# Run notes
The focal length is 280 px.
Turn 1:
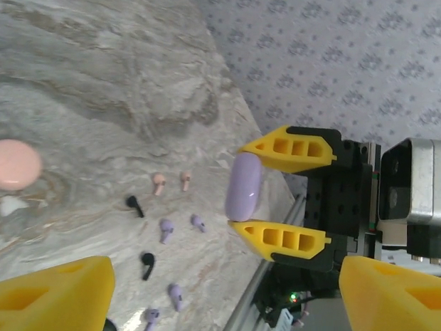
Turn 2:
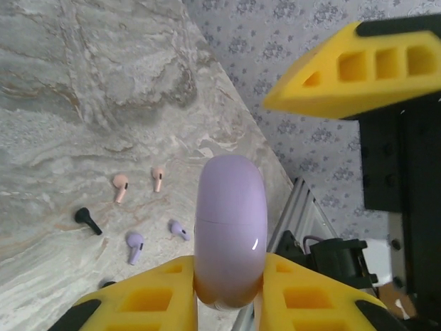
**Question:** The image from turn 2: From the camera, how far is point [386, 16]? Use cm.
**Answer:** Approx. 52.6 cm.

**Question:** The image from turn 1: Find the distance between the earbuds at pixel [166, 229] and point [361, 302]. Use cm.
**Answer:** Approx. 33.3 cm.

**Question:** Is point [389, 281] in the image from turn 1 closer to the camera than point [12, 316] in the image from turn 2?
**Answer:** Yes.

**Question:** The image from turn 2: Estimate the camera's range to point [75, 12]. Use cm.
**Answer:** Approx. 36.2 cm.

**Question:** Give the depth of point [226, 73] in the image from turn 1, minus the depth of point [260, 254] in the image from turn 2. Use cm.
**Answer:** 63.7 cm.

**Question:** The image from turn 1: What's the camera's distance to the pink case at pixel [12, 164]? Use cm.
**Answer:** Approx. 25.5 cm.

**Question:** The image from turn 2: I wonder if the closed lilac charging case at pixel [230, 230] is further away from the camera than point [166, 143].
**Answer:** No.

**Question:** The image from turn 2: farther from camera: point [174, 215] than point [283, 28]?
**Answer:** No.

